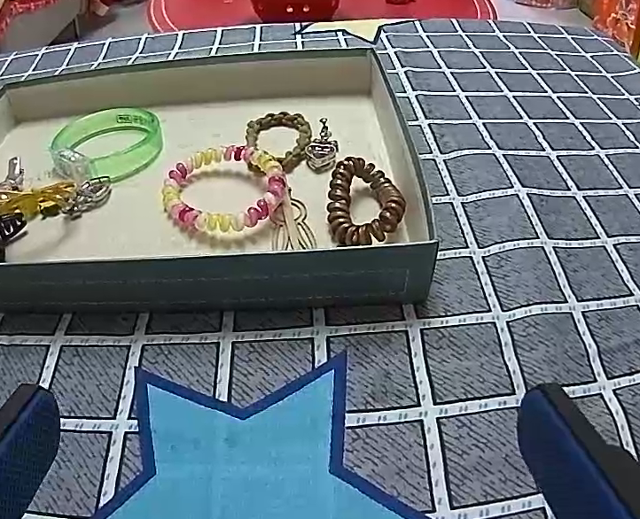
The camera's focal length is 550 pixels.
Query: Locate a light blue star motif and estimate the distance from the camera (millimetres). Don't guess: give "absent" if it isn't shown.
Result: x=249, y=507, 173 millimeters
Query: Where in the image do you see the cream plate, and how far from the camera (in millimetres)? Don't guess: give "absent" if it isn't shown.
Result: absent
